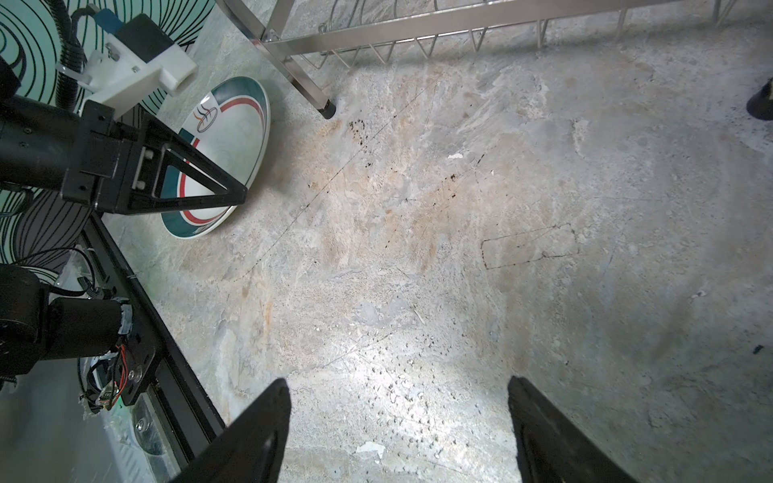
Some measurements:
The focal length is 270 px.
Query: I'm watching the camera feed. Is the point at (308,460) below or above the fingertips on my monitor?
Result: Below
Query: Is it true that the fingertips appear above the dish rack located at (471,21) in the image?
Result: No
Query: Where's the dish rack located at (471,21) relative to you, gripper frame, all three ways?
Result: Right: 3.9 centimeters; up: 11.7 centimeters; forward: 10.6 centimeters
